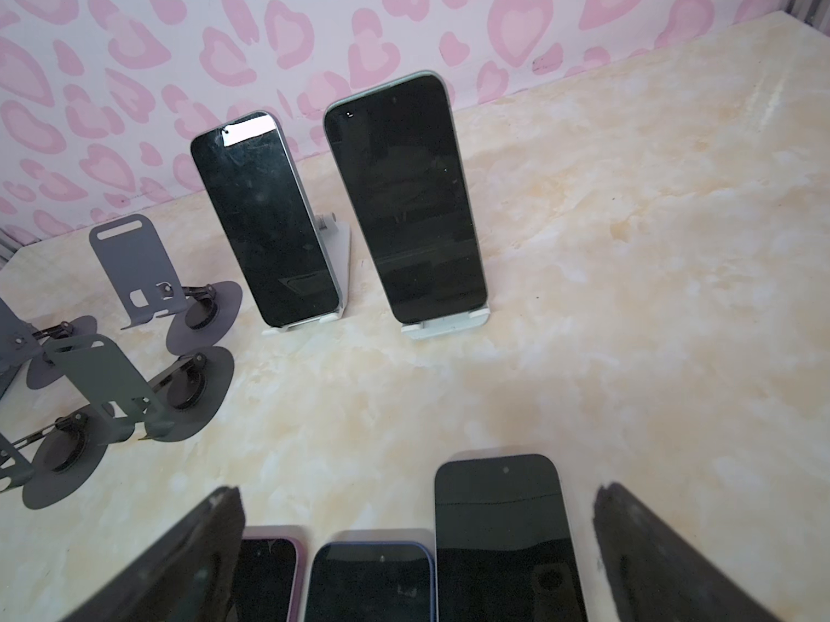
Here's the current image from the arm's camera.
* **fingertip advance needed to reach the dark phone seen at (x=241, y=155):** 217 millimeters
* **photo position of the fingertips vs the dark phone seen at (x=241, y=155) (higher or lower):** lower
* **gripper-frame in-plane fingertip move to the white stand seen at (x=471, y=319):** right by 40 millimeters / down by 46 millimeters
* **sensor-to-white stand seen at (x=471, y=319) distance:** 269 millimeters
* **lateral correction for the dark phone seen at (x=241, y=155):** left
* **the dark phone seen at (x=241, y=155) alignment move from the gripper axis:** left by 127 millimeters / up by 55 millimeters
